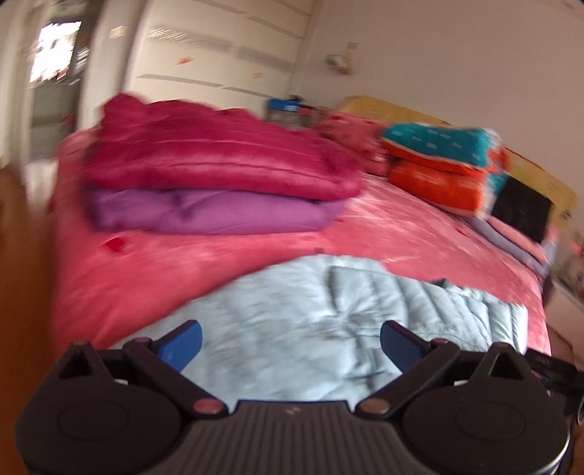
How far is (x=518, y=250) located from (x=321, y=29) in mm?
2601

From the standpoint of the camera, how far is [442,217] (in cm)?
117.0

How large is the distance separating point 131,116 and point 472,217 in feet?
4.585

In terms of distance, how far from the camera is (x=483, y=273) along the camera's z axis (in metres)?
0.702

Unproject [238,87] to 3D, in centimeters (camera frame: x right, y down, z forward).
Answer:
(-48.4, -137.1, 232.2)

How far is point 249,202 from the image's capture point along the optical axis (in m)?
0.433

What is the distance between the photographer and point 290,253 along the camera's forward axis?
17.46 inches

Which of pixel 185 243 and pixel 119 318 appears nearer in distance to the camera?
pixel 119 318

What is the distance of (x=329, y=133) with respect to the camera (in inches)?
70.31

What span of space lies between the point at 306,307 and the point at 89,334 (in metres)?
0.216

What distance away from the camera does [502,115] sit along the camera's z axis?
1401mm

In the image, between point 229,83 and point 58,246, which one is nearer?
point 58,246

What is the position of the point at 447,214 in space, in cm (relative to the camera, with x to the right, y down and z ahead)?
(78.4, -13.0, 128.8)

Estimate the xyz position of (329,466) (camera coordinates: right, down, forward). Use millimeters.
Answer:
(7, 41, 39)

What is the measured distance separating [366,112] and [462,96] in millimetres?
778

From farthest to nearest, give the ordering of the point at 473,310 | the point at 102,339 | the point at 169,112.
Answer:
1. the point at 169,112
2. the point at 473,310
3. the point at 102,339

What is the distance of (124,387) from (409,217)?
98.6 cm

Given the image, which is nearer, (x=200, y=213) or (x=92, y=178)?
(x=92, y=178)

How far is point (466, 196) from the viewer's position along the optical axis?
1.159 m

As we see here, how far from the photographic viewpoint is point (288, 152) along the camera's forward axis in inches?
17.44

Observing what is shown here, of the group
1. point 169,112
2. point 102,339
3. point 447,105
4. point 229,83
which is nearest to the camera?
point 102,339

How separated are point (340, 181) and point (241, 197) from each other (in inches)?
7.00

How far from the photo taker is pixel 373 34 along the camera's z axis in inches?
76.93
